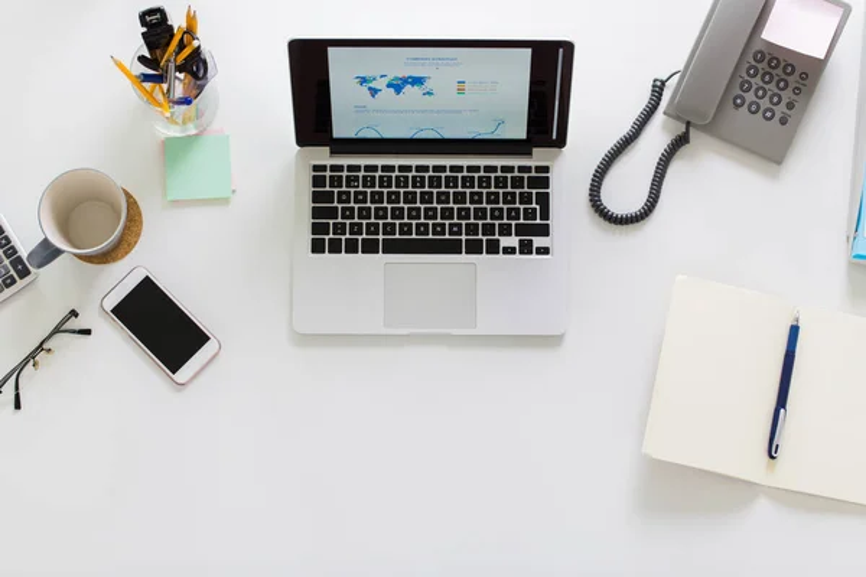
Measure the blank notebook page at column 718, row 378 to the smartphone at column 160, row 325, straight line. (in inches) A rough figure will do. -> 24 inches.
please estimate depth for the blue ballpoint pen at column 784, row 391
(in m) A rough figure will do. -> 1.25 meters.
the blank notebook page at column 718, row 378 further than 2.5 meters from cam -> Nope.
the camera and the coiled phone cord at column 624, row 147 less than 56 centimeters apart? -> Nope.
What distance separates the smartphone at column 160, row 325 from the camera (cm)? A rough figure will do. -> 128 centimeters.
